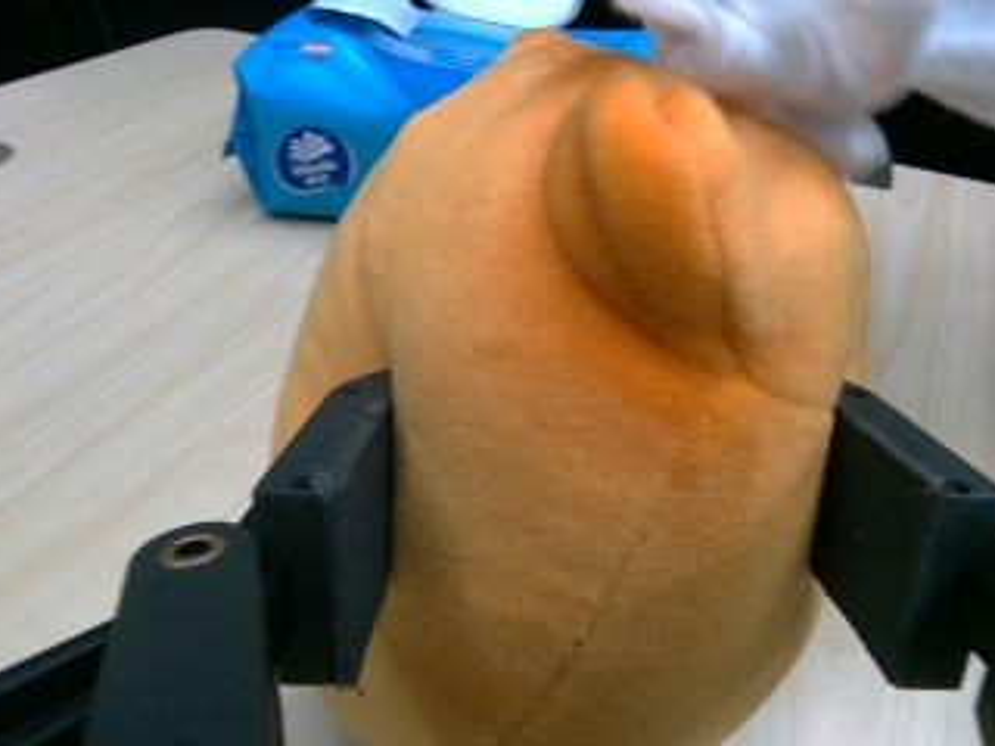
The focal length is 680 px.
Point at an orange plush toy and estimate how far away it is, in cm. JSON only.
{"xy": [573, 405], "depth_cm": 7.6}
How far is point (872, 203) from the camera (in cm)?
34.7
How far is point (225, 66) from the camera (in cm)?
46.3
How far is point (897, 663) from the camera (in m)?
0.08
